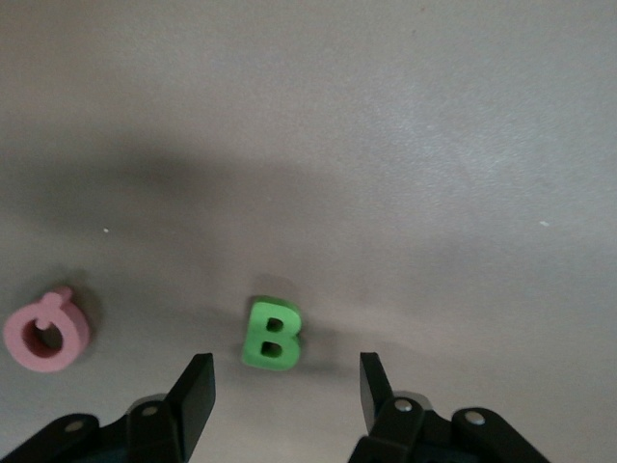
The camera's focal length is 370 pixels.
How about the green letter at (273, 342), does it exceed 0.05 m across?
no
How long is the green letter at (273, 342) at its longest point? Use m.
approximately 0.032 m
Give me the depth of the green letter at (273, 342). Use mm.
approximately 172 mm
